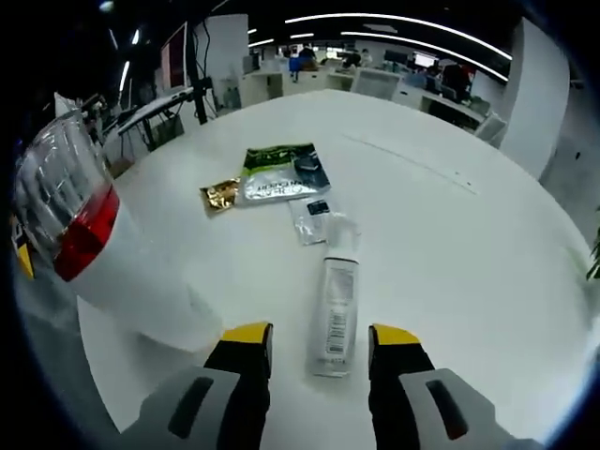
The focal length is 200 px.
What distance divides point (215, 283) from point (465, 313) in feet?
0.770

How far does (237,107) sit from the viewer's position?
2877 millimetres

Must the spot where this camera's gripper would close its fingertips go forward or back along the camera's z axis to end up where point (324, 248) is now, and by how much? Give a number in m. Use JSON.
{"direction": "forward", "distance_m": 0.057}

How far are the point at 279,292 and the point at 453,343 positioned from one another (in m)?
0.159

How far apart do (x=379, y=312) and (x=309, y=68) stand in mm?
2989

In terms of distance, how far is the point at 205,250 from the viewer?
18.1 cm

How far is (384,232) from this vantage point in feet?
0.646

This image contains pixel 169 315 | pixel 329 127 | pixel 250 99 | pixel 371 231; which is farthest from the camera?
pixel 250 99

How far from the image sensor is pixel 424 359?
0.203ft

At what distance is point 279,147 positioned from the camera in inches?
12.61

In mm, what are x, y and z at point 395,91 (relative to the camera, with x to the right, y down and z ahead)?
(742, -1269, 1315)

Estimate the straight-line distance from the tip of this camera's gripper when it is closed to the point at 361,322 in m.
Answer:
0.032

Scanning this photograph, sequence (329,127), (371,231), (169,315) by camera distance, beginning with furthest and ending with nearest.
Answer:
(329,127) → (371,231) → (169,315)

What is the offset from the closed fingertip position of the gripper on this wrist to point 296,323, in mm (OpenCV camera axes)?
(-23, 13, 11)

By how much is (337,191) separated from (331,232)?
7.0 centimetres

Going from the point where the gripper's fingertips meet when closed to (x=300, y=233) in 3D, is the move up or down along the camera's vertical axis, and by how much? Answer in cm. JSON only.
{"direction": "up", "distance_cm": 5.5}

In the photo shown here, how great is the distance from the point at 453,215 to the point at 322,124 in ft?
1.131

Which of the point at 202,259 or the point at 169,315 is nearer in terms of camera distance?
the point at 169,315

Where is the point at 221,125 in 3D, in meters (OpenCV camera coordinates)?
(-0.254, -0.304, 0.453)

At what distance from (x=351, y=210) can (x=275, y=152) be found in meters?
0.175

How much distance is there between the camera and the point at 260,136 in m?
0.368

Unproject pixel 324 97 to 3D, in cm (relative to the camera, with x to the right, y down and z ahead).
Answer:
(5.0, -53.7, 65.0)

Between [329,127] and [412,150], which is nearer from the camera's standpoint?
[412,150]

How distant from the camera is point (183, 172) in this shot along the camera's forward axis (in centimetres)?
28.9

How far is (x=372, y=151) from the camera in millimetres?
321

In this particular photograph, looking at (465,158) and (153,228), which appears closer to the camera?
(153,228)

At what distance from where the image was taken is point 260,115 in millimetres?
481
